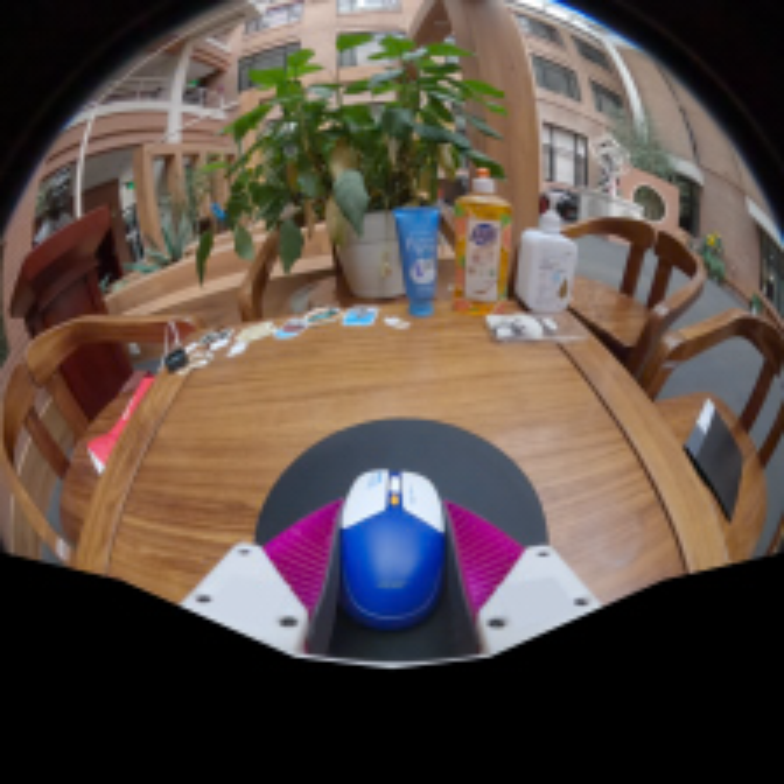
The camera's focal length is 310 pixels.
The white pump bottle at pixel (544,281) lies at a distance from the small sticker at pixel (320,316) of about 35.4 cm.
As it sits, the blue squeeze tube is 15.2 cm tall.
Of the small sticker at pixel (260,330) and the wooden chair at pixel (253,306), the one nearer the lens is the small sticker.
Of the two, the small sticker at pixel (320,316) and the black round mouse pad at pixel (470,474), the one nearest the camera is the black round mouse pad.
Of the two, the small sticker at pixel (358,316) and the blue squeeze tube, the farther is the small sticker.
